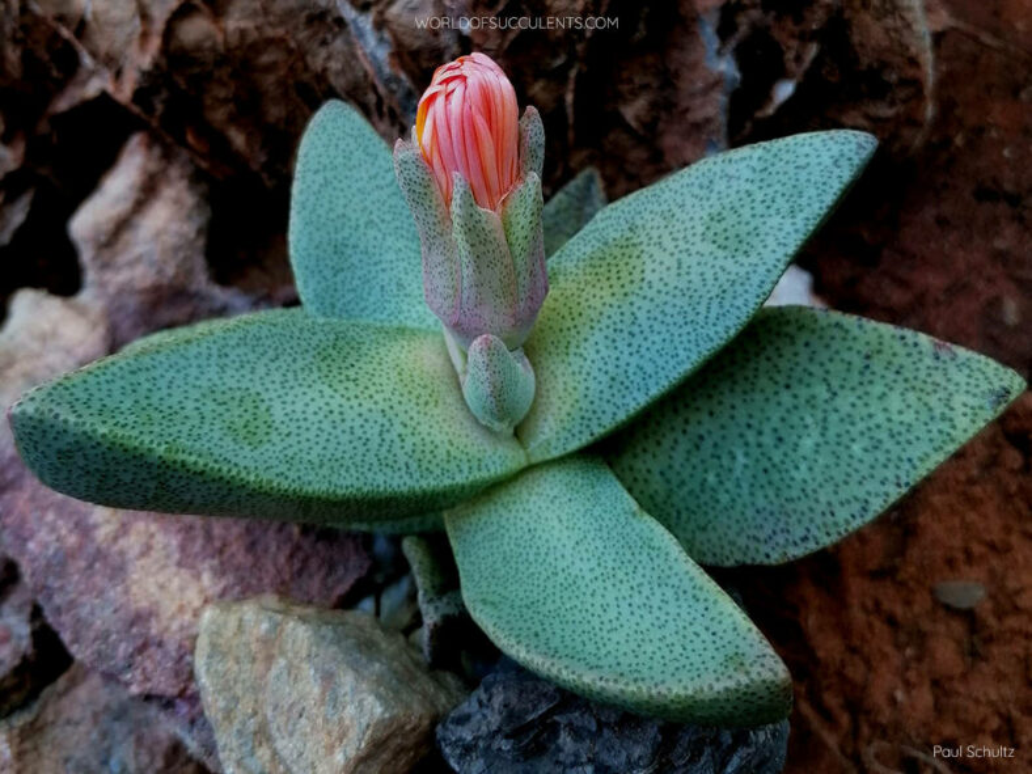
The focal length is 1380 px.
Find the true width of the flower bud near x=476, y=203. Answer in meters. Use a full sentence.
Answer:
The flower bud near x=476, y=203 measures 0.011 m across.
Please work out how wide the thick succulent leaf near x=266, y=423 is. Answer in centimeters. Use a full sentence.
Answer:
Width-wise, the thick succulent leaf near x=266, y=423 comes in at 1.8 cm.
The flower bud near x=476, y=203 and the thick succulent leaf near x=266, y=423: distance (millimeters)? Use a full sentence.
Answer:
A straight line from the flower bud near x=476, y=203 to the thick succulent leaf near x=266, y=423 would be 26 mm long.
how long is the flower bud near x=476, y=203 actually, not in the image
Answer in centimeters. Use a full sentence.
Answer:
The longest side of the flower bud near x=476, y=203 is approximately 2.4 cm.
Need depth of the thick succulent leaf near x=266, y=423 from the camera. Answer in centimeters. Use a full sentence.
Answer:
Looking through the camera, the thick succulent leaf near x=266, y=423 is about 11.8 cm away.
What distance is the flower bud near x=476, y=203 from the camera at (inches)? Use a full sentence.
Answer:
The flower bud near x=476, y=203 has a depth from the camera of 4.7 in.
